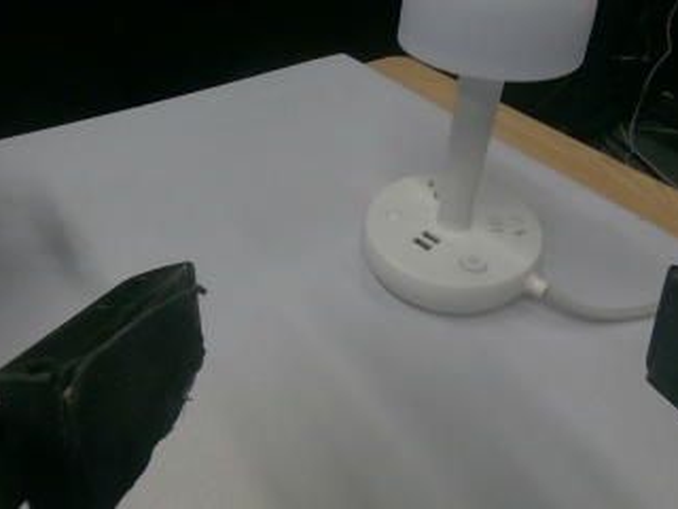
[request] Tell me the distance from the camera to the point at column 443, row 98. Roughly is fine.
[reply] About 20 in
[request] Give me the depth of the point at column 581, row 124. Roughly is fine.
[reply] About 63 in
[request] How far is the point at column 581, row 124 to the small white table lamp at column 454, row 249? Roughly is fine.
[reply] About 64 in
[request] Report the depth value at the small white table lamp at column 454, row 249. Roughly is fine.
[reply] About 11 in
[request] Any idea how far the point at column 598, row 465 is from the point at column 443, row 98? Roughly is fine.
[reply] About 16 in
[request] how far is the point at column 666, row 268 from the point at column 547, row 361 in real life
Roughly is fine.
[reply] About 5 in
